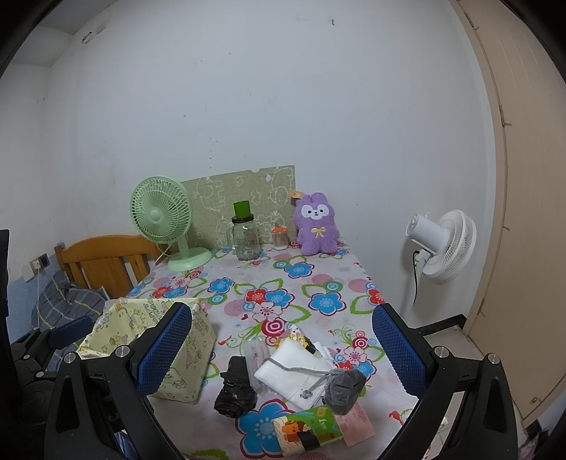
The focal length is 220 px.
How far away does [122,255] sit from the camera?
2.746 feet

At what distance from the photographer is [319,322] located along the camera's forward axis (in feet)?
1.315

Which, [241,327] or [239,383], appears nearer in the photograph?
[239,383]

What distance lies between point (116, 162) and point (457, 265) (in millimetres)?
1399

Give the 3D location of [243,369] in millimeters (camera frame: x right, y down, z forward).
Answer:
(-54, 185, 275)

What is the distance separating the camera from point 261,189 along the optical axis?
78.2 cm

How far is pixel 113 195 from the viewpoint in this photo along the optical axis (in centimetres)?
77.0

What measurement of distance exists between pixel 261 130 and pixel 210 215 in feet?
1.240

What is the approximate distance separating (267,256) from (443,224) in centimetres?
67.6

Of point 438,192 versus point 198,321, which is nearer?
point 198,321

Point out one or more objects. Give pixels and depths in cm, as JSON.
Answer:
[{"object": "grey crumpled cloth", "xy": [345, 389], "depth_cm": 20.0}]

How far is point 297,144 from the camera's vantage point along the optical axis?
0.720 m

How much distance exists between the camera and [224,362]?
32.2cm

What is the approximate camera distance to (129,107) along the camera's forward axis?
24.95 inches

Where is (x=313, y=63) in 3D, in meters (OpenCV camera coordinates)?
(0.121, -0.664, 0.598)

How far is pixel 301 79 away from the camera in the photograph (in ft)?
2.056

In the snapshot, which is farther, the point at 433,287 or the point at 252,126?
the point at 433,287

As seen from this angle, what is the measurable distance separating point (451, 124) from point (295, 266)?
3.069 feet
